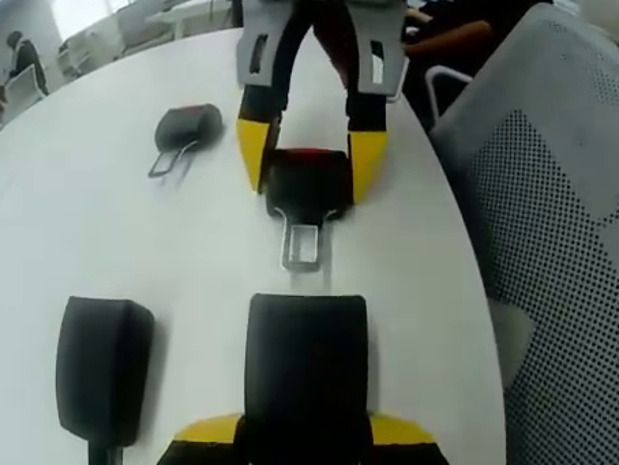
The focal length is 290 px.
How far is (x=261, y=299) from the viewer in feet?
0.362

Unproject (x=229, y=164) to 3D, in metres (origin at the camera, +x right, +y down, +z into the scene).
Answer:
(-0.060, -0.053, 0.211)

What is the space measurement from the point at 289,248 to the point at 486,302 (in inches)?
4.87

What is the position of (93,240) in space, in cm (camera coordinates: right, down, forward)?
(-15.7, 0.0, 16.8)

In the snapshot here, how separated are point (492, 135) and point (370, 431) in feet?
0.733

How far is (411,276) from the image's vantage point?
0.157 metres

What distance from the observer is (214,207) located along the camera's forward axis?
0.603 feet

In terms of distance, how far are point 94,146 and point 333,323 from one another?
1.025 feet

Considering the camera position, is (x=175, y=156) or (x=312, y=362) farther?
(x=175, y=156)

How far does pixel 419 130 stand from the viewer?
0.816ft

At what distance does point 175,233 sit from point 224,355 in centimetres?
8.6

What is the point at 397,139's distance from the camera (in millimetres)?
236

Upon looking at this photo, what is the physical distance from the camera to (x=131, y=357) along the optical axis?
107mm

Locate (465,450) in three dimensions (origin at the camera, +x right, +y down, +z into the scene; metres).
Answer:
(0.081, 0.105, 0.098)

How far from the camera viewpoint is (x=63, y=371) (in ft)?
0.296

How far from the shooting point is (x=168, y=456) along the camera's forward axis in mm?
58

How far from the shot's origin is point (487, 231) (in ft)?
0.620

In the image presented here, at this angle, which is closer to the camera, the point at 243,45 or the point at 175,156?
the point at 243,45

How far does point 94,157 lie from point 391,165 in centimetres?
28.4

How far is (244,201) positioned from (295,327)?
0.355 ft

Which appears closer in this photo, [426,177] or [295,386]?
[295,386]

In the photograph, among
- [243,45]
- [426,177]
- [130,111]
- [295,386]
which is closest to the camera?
[295,386]

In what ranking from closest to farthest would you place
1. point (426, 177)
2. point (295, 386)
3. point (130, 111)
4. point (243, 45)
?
point (295, 386) < point (243, 45) < point (426, 177) < point (130, 111)
